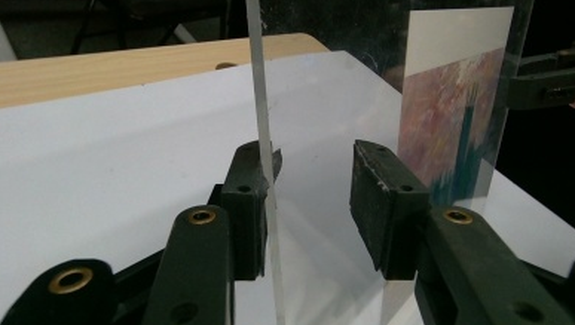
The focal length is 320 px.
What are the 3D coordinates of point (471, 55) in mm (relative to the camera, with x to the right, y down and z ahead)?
(105, -61, 183)

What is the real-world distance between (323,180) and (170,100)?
1.071ft

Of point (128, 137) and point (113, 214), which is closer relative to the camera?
point (113, 214)

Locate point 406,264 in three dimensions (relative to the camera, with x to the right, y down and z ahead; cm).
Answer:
(3.1, 2.7, 8.3)

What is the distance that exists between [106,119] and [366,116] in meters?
0.307

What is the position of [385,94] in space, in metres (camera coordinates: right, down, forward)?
(0.038, -0.026, 0.125)

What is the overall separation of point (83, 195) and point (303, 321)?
9.30 inches

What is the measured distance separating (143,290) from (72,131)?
1.007 feet

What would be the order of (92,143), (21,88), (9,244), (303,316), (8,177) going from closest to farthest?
(303,316) < (9,244) < (8,177) < (92,143) < (21,88)

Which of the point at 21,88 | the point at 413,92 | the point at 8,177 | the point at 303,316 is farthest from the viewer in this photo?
the point at 21,88

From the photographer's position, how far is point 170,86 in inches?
15.72

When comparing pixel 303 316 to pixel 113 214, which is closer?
pixel 303 316

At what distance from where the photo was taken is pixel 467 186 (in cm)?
22.8

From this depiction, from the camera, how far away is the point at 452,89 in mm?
177

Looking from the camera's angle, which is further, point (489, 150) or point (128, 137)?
point (128, 137)

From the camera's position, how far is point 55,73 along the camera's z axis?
1.242 feet

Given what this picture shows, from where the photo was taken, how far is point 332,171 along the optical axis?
0.351 ft

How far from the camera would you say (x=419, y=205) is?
78 millimetres

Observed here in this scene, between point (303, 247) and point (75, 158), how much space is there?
0.275 m

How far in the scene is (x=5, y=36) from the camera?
3.894 ft

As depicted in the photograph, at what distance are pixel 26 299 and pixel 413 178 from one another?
0.085m

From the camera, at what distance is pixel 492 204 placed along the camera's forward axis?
0.447 meters

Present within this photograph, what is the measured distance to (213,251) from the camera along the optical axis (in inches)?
2.41
